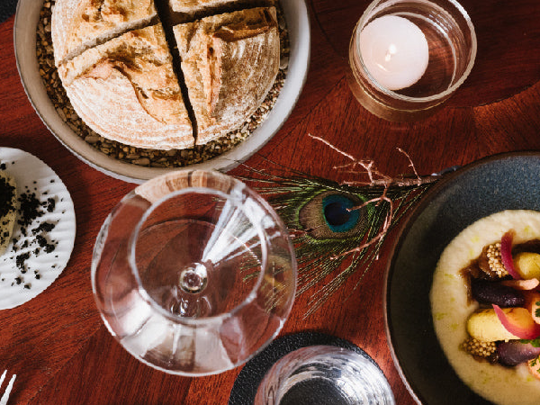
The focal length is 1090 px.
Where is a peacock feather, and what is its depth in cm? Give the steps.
Position in the image: (338, 220)
Opposite edges: (292, 242), (432, 175)
Span in pixels = √((432 - 292)² + (242 - 175)²) = 155 px
True span ≈ 10.6 cm
Distance = focal length × true span / span in pixels = 1090 × 10.6 / 155 = 74.5 cm
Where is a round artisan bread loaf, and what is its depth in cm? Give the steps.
Position in the image: (165, 39)
Opposite edges: (53, 43), (279, 34)
Span in pixels = √((279 - 53)² + (43 - 34)²) = 226 px
True span ≈ 14.1 cm
Distance = focal length × true span / span in pixels = 1090 × 14.1 / 226 = 68.0 cm
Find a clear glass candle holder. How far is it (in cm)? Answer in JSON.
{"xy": [410, 52], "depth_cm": 74.9}
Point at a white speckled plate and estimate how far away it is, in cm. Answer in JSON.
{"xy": [24, 247], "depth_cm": 74.7}
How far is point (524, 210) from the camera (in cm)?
71.1
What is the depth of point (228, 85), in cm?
67.9
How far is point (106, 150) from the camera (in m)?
0.735
